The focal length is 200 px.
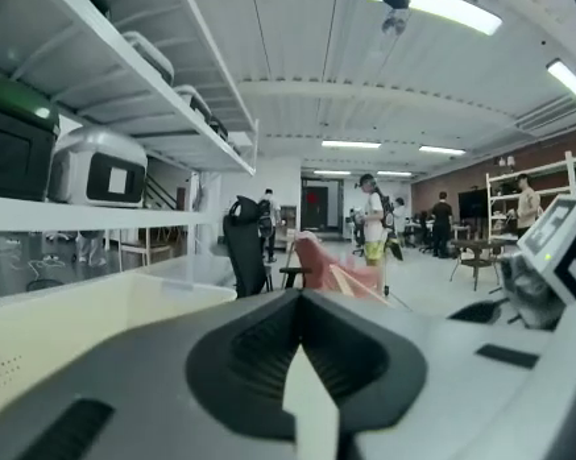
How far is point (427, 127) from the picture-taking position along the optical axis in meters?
3.035

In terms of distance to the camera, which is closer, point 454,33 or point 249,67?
point 454,33

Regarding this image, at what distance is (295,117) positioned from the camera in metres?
3.278

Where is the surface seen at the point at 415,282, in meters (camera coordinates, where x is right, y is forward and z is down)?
(1.957, 2.762, 0.885)

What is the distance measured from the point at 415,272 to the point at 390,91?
3.083m

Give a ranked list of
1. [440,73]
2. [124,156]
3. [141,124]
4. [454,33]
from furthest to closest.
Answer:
[440,73], [454,33], [141,124], [124,156]

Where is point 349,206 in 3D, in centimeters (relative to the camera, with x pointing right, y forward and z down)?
(157.1, 485.9, -57.8)

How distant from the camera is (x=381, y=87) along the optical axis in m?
2.142

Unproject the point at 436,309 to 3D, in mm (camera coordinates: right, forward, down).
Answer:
(1665, 1913, 974)

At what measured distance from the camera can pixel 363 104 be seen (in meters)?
2.634

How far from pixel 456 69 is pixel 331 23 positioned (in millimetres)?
1723

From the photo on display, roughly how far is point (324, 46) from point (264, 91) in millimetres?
1016

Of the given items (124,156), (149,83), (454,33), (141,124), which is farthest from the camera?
(454,33)

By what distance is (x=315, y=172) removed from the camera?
478.1 centimetres

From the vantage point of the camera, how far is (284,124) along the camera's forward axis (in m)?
3.599

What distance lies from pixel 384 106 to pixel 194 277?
3403 mm

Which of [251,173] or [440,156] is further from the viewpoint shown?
[440,156]

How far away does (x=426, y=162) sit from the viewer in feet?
13.710

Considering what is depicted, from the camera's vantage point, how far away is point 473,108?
2.064m

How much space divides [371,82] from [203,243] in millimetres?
2897

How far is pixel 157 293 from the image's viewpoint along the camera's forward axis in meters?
0.363

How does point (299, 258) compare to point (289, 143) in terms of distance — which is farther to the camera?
point (289, 143)

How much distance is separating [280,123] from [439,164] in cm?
414.9
